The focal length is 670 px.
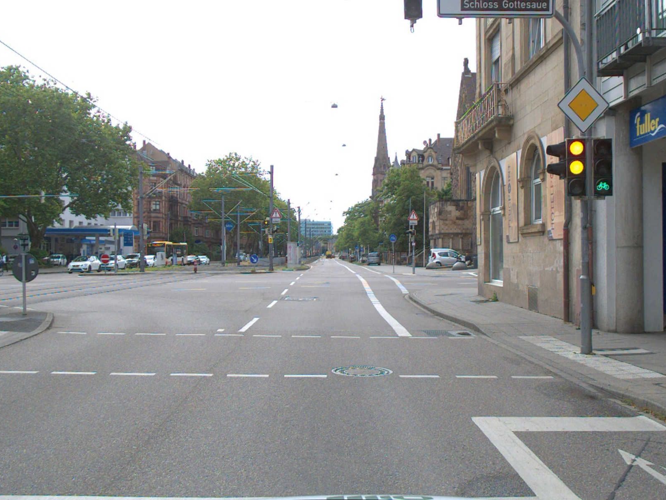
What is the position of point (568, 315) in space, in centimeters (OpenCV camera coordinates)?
(474, 125, 1346)

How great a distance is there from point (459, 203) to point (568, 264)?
2342 inches

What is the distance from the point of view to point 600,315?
495 inches

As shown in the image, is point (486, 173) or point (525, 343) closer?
point (525, 343)

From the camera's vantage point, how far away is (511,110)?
17.6 meters

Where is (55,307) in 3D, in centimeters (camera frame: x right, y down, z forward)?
(-729, 143, 1778)

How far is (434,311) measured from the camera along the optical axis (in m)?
18.6

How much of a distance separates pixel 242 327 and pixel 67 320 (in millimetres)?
3934

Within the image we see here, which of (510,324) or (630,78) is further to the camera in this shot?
(510,324)

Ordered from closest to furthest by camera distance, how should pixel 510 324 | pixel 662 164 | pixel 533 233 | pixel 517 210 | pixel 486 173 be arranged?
pixel 662 164 < pixel 510 324 < pixel 533 233 < pixel 517 210 < pixel 486 173

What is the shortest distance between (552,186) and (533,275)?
2.47 metres

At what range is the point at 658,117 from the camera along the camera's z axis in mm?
11038

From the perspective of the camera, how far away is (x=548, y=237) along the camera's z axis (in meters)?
14.9

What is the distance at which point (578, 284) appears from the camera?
13.1 m

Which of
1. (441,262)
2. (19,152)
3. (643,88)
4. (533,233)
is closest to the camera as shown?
(643,88)

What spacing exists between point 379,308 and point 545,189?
6.28 metres

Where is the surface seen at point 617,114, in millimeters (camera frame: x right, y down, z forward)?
(5200, -2360, 12178)

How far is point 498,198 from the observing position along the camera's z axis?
20764mm

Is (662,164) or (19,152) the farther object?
(19,152)

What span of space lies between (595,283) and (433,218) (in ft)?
206

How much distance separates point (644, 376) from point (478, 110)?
1281cm

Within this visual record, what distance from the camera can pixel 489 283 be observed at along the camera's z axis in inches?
803

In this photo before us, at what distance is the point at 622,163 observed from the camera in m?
12.1
